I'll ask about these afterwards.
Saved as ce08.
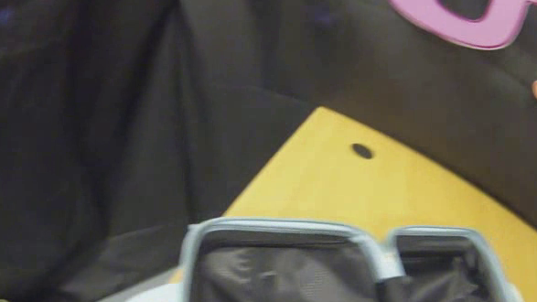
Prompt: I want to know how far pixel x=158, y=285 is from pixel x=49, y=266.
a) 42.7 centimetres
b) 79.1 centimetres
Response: a

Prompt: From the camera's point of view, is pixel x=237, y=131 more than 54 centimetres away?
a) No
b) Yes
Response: b

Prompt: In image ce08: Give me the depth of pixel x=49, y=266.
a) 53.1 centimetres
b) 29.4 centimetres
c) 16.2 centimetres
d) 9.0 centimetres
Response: a

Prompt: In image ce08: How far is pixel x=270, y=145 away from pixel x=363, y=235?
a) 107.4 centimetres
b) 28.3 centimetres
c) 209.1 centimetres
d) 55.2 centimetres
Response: d

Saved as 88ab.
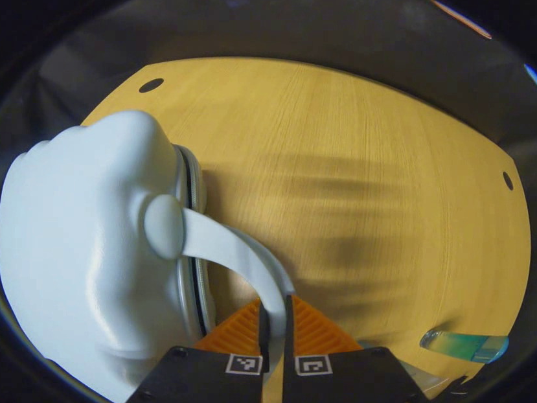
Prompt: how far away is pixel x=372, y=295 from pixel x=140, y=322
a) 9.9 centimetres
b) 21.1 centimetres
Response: b

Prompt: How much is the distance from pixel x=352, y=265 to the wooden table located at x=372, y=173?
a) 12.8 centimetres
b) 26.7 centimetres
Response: a

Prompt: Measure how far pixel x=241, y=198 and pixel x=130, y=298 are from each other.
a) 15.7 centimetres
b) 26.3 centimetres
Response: a

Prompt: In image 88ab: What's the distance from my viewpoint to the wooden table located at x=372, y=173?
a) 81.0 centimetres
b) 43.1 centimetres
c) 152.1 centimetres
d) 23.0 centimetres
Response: d

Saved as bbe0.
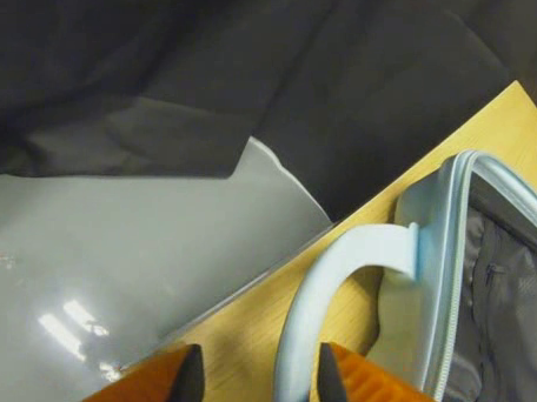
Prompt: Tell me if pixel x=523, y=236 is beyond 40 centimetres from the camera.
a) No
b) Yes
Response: a

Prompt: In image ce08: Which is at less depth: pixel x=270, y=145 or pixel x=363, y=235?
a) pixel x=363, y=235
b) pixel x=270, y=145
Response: a

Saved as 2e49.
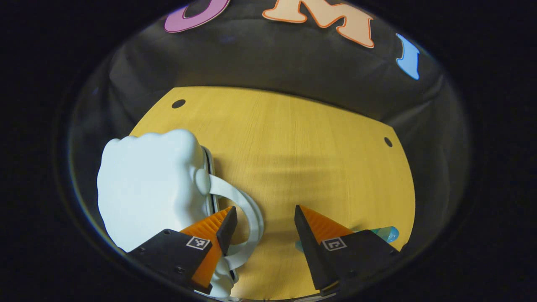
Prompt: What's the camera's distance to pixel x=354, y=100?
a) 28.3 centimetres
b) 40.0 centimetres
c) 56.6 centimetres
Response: b

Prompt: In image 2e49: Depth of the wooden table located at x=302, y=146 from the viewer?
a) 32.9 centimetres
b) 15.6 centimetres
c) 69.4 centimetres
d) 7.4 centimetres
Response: a

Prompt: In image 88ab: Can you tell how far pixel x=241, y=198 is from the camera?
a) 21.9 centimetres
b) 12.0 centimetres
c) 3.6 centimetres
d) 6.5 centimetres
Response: a

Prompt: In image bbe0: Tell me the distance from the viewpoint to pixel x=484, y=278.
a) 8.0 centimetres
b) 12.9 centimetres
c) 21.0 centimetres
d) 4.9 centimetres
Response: c

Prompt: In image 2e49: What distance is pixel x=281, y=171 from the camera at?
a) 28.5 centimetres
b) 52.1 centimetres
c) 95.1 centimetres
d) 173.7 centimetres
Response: a

